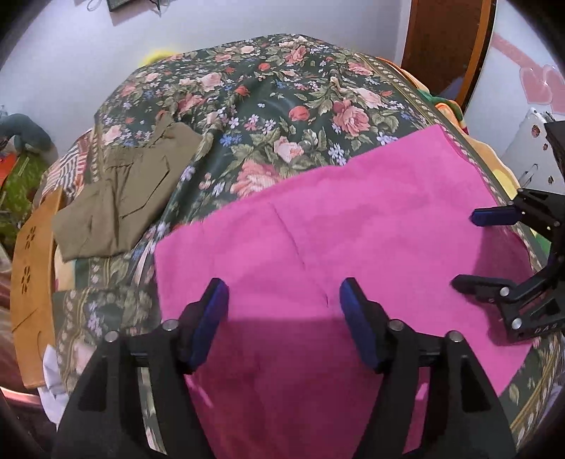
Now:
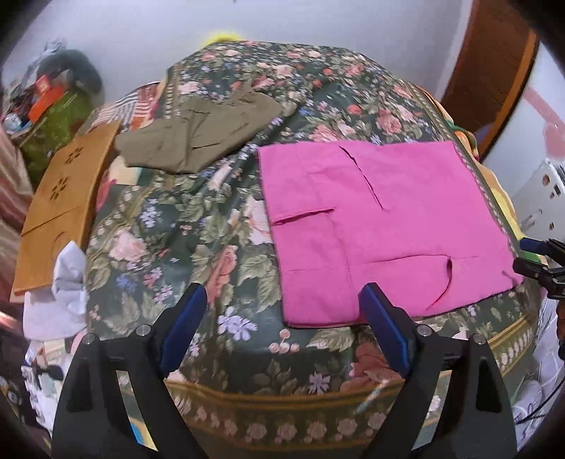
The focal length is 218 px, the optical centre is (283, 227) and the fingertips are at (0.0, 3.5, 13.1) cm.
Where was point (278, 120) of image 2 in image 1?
[189, 171]
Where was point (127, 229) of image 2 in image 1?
[82, 339]
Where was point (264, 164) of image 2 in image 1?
[162, 274]
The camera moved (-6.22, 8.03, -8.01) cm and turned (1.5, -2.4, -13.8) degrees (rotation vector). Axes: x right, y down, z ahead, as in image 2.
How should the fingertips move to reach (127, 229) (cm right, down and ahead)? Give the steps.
Match in image 1: (82, 339)
Lens distortion: too large to triangulate
Estimated depth ≈ 24.1 cm
Right of the camera ≈ -21.3 cm
Down from the camera ≈ 0.3 cm
From the fingertips = (right, down, depth) - fingertips = (-21.3, 0.3, 24.1) - (0.0, 3.5, 13.1) = (-21.3, -3.2, 11.0) cm
If I closed now, would that point be between the fingertips? no
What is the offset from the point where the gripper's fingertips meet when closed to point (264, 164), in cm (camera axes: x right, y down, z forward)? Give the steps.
Match in image 1: (162, 274)
Lens distortion: too large to triangulate
Estimated depth ≈ 21.4 cm
Right of the camera ≈ -1.9 cm
Down from the camera ≈ -6.4 cm
From the fingertips = (right, down, depth) - fingertips = (-1.9, -6.4, 21.4) - (0.0, 3.5, 13.1) = (-1.9, -9.9, 8.3) cm
If I closed now, would that point be between the fingertips? no
